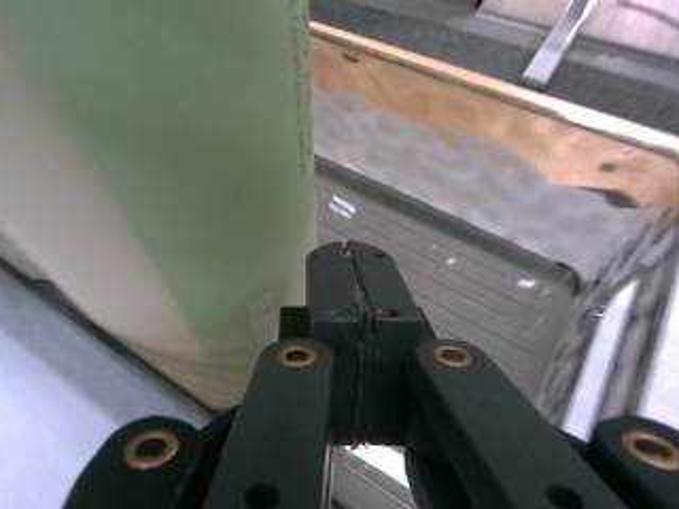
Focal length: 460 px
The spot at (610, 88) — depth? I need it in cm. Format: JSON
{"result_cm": 125.1}
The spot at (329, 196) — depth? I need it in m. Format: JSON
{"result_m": 0.246}
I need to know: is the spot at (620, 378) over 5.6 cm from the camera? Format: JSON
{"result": true}
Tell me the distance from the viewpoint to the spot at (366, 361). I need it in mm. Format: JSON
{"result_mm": 82}
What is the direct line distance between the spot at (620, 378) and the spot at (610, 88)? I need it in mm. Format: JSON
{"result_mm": 1367}
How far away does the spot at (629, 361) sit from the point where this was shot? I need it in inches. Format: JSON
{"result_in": 5.1}
